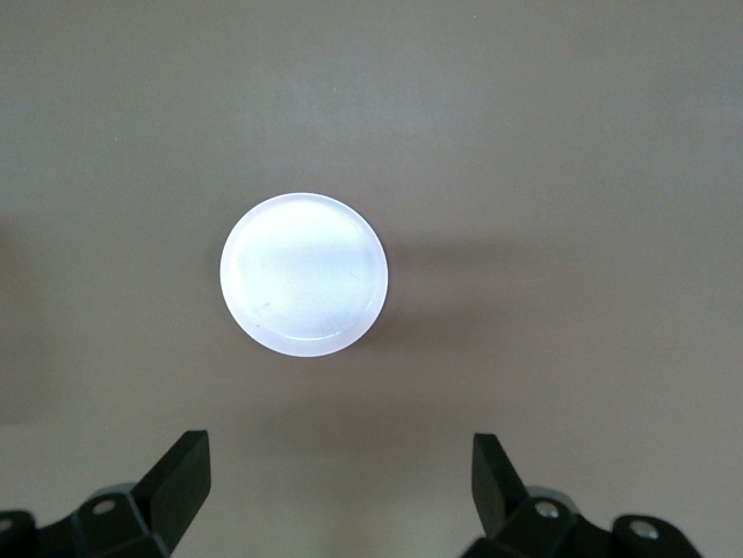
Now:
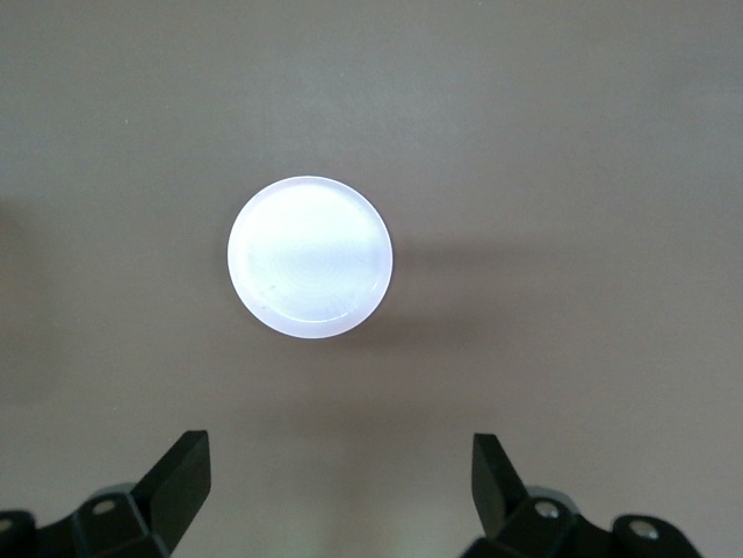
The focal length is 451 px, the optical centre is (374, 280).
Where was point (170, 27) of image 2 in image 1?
[159, 42]
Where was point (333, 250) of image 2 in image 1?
[328, 267]
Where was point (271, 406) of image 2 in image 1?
[266, 424]
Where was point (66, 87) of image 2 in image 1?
[55, 104]
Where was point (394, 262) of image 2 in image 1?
[389, 278]
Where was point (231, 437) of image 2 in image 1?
[226, 456]
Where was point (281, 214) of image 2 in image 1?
[274, 231]
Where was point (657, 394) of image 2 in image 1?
[658, 409]
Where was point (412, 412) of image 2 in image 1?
[409, 429]
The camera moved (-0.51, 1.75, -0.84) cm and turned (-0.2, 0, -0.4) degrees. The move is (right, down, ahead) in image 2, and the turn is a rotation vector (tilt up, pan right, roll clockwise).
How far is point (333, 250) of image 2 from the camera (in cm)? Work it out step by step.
Same point in image 1: (328, 267)
Lens distortion: small
Without the rotation = (328, 267) rotated by (0.2, 0, 0.4) degrees = (328, 265)
Disparity in y = 265 - 250 = 15 px
Pixels from centre = 265 - 280 = -15 px
Depth = (focal length × move down - pixels from centre × move ahead) / disparity = (451 × 1.75 - (-15) × (-0.84)) / 15 = (789.25 - 12.6) / 15 = 776.65 / 15 = 51.8 cm
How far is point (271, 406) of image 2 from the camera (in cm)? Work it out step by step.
Same point in image 1: (266, 424)
Lens distortion: small
Without the rotation = (266, 424) rotated by (0.2, 0, 0.4) degrees = (265, 422)
Disparity in y = 422 - 406 = 16 px
Pixels from centre = 422 - 280 = 142 px
Depth = (focal length × move down - pixels from centre × move ahead) / disparity = (451 × 1.75 - 142 × (-0.84)) / 16 = (789.25 - (-119.28)) / 16 = 908.53 / 16 = 56.8 cm
